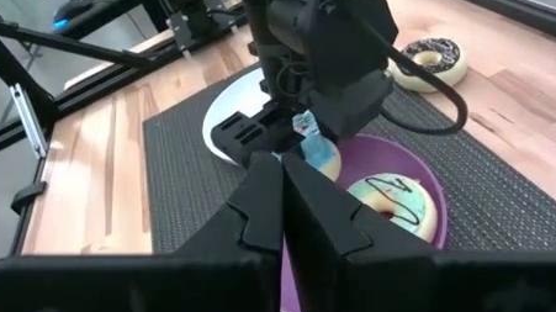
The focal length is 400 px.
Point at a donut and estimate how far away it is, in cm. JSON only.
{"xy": [390, 191], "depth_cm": 35.1}
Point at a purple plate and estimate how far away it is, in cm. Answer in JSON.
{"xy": [372, 157], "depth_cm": 41.4}
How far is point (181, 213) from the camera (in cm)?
47.9
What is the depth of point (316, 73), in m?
0.255
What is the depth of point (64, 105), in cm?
81.7
